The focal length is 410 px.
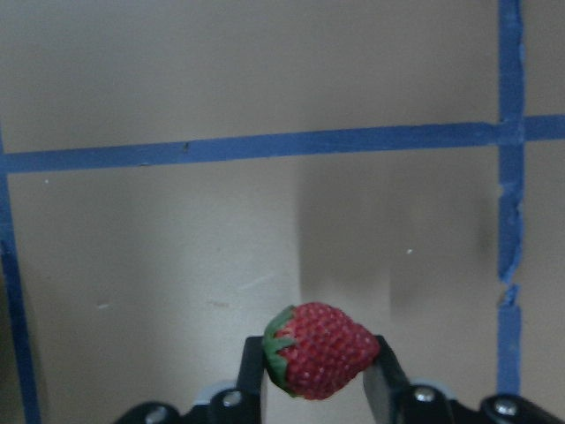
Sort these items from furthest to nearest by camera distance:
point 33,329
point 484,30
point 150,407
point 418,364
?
point 33,329
point 418,364
point 484,30
point 150,407

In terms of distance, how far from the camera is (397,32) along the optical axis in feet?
0.544

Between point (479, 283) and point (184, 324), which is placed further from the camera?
point (184, 324)

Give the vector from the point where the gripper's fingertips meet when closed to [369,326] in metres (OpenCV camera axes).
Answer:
(0.026, -0.008, 0.022)

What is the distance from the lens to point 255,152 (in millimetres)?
181

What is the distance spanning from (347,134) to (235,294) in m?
0.088

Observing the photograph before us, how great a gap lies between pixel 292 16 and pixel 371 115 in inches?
2.08

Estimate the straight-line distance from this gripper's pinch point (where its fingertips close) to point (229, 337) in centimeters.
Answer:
5.0

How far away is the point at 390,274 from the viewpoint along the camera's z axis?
17.8cm

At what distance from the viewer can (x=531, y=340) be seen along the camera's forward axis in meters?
0.172

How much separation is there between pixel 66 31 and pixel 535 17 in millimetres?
200

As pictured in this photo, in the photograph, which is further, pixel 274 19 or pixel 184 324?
pixel 184 324

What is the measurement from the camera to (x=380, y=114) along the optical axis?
171 mm

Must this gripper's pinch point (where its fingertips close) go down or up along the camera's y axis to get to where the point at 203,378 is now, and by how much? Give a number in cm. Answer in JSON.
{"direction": "down", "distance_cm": 2.2}

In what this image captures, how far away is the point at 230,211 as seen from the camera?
0.186 m

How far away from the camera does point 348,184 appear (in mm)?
176

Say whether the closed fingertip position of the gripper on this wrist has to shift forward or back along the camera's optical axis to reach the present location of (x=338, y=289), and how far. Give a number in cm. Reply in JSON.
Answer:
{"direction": "forward", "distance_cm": 2.2}

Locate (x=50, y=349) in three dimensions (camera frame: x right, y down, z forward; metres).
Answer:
(-0.119, 0.070, 0.209)

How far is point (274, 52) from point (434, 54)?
65 mm

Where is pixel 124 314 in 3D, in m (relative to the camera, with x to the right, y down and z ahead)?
(-0.078, 0.049, 0.201)

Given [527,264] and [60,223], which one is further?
[60,223]

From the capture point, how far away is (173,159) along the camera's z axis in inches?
7.37

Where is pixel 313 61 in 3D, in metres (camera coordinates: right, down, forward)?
(0.013, -0.064, 0.172)

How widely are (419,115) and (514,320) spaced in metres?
0.095

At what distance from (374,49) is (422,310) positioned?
11.2cm

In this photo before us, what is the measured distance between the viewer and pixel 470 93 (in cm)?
16.4

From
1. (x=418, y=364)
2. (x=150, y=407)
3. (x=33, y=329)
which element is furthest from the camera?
(x=33, y=329)
